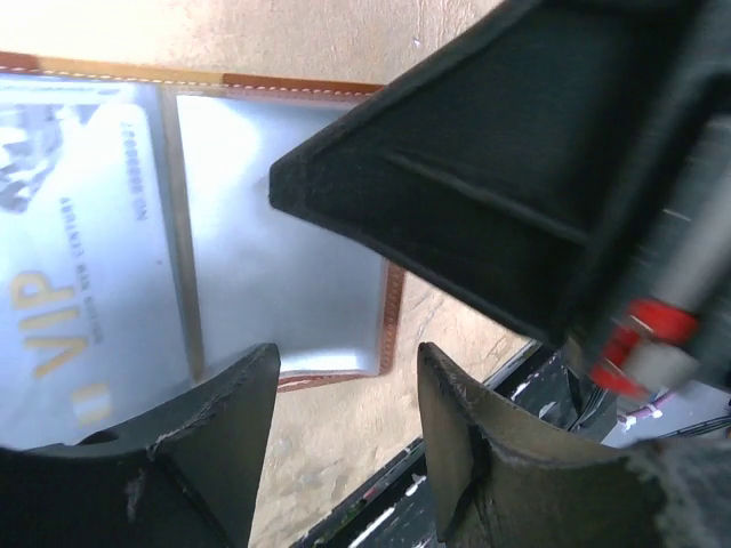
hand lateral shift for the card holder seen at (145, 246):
left 2 in
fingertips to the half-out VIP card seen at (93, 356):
3 in
